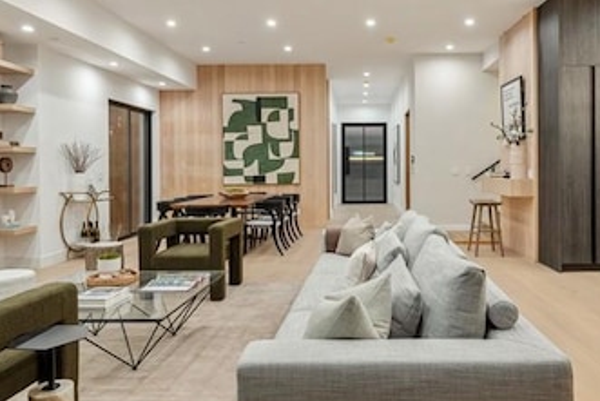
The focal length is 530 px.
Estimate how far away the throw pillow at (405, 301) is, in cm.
219.8
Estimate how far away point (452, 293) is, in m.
2.090
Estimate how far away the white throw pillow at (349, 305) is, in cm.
206.1
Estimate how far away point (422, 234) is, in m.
3.287
